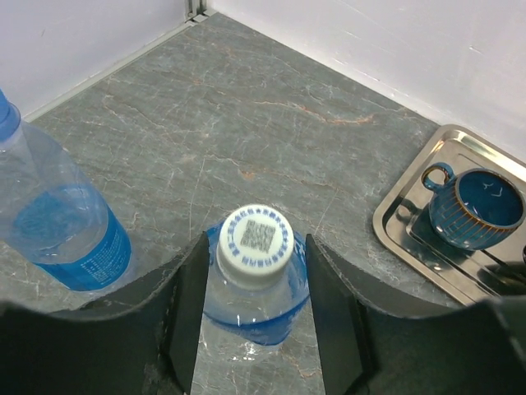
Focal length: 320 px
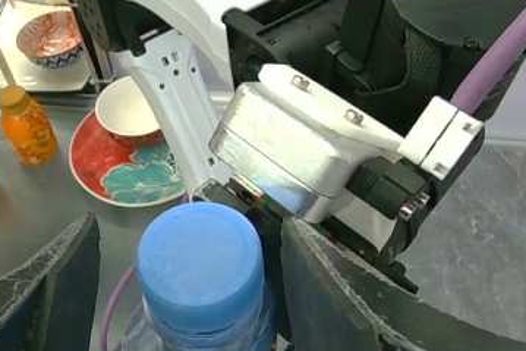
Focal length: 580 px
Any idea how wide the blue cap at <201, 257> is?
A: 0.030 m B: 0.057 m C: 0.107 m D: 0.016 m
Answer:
A: 0.030 m
